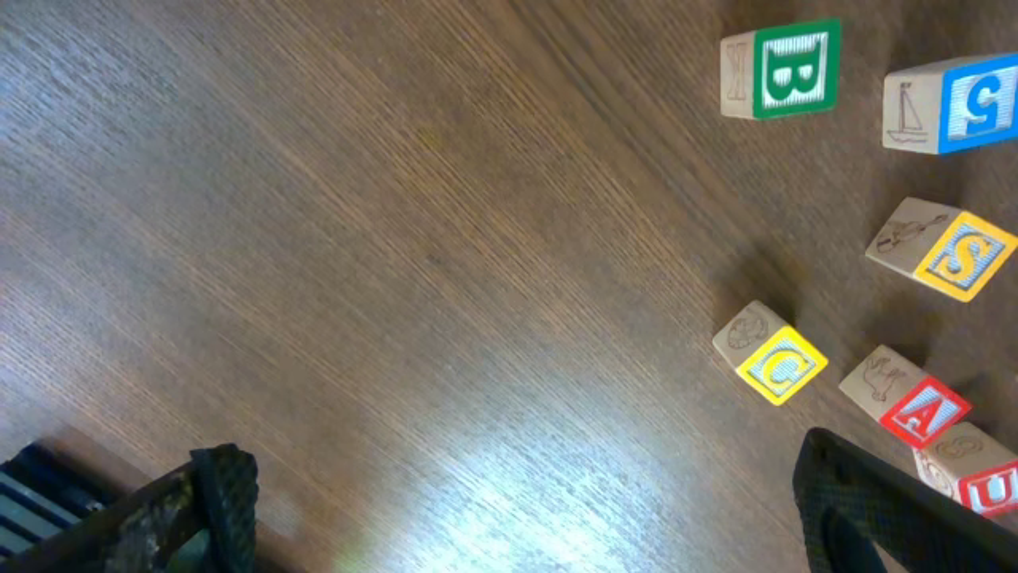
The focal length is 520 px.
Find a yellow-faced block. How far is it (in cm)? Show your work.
Position in the image: (786, 363)
Opposite edges: (757, 389), (808, 342)
Span in the image = sqrt((808 - 757)^2 + (389 - 342)^2) = 69 px
Actual span ≈ 3.0 cm
Distance = focal length * actual span / span in the image = 520 * 3.0 / 69 = 22.6 cm
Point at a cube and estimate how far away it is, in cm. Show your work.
Position in the image: (948, 97)
Opposite edges: (948, 61), (953, 152)
Span in the image = sqrt((953 - 948)^2 + (152 - 61)^2) = 91 px
Actual span ≈ 3.2 cm
Distance = focal length * actual span / span in the image = 520 * 3.2 / 91 = 18.3 cm
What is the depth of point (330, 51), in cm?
20.7
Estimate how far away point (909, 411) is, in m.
0.23
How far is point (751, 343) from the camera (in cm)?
22.7
